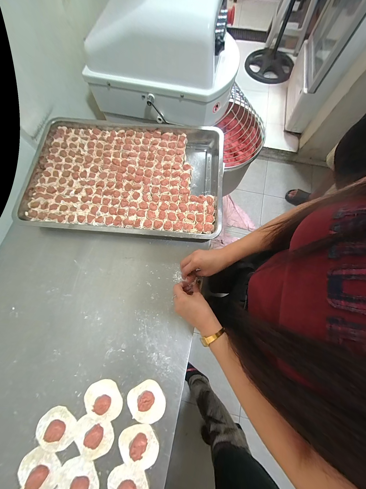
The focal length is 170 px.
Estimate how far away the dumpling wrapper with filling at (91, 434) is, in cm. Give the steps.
Edges: (91, 416), (91, 460)
Actual span ~ 9.5 cm
Span in pixels = 460 - 416 = 44 px
Distance = focal length * actual span / span in pixels = 170 * 9.5 / 44 = 36.7 cm
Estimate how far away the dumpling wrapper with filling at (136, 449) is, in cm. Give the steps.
Edges: (144, 424), (144, 470)
Actual span ~ 10.0 cm
Span in pixels = 470 - 424 = 46 px
Distance = focal length * actual span / span in pixels = 170 * 10.0 / 46 = 37.0 cm
